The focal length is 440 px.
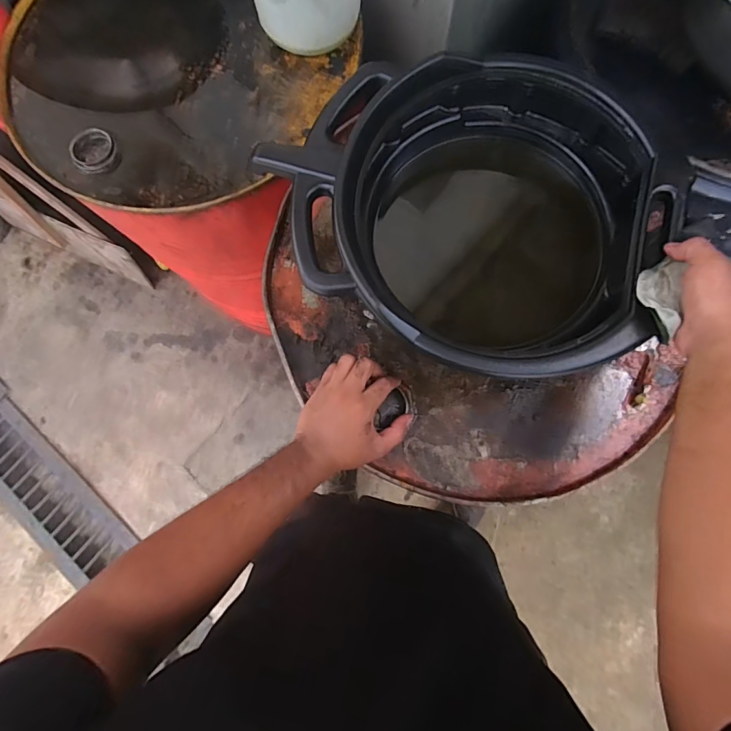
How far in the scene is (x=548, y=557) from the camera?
4.390ft

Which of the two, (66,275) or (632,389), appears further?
(66,275)

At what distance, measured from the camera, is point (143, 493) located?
57.47 inches

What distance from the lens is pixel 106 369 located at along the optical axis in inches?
60.24

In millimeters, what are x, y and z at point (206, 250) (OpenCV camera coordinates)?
(-291, -213, 781)

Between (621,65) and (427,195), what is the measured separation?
1.746 feet

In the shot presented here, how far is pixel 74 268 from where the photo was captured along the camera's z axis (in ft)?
5.35

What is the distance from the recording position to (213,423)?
1.47 metres

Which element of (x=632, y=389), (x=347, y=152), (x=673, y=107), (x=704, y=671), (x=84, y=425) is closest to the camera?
(x=704, y=671)

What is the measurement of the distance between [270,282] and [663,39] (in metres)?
0.70

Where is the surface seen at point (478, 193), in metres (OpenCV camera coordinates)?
(0.360, -0.560, 1.359)

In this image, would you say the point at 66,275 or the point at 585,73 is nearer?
the point at 585,73

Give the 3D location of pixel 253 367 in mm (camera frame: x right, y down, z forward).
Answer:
(-384, -5, 1498)

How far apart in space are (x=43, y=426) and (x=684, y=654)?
176.4 centimetres

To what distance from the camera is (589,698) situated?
129.7cm

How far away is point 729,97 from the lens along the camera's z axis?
0.61 meters

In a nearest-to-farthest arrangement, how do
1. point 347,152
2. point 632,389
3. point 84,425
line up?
point 347,152
point 632,389
point 84,425

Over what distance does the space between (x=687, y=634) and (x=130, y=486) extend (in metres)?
1.52

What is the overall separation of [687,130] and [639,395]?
17.42 inches

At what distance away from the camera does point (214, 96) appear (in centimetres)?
66.7

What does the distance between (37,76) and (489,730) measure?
1053 mm

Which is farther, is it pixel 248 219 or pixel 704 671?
pixel 248 219

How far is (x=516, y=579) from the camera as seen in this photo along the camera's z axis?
135.2cm
